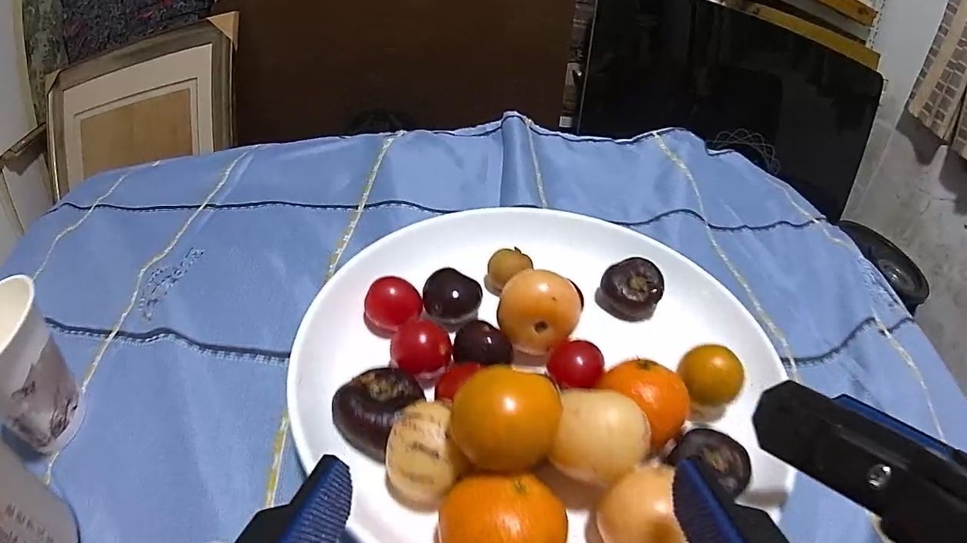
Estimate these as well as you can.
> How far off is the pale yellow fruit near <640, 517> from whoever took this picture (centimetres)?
16.3cm
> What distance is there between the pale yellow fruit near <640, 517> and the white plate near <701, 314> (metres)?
0.163m
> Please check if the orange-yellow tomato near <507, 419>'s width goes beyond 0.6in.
yes
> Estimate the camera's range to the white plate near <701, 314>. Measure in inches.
11.2in
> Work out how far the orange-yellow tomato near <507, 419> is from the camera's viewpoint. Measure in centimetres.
15.6cm
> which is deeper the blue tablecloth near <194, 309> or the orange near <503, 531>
the blue tablecloth
